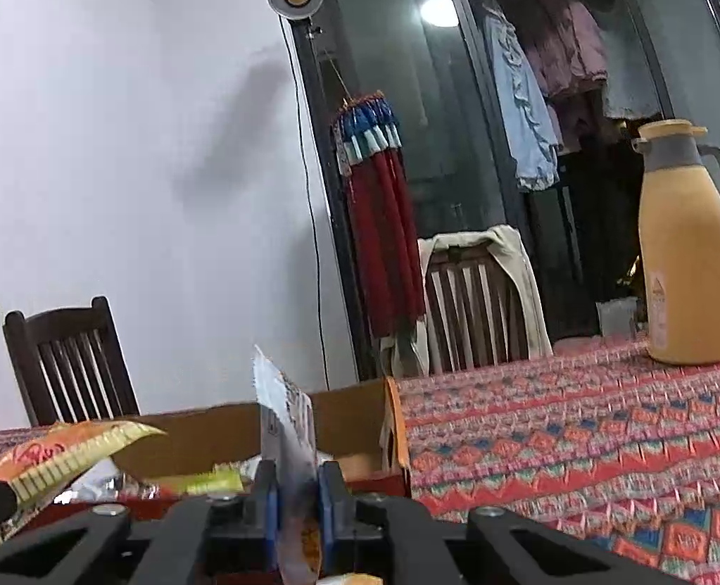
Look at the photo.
What depth does the camera see the surface at (516, 576) at? I need it in centimeters. Round it. Leave out the unit. Answer: 6
What's the distance from my viewpoint to the surface at (323, 200)? I need it in centimeters. Round it. Leave out the unit. Answer: 207
What is the Euclidean distance between the surface at (516, 576) and the surface at (29, 204)? I need it in centimeters. Round it. Leave out the unit. Answer: 134
Measure the straight-line distance from the surface at (323, 200) to the surface at (672, 257). I need it in centimeters. Round it. Leave out the unit. Answer: 161
How much distance separates the camera from the surface at (29, 204)? I need it in centimeters. Round it. Leave out the unit. Answer: 109
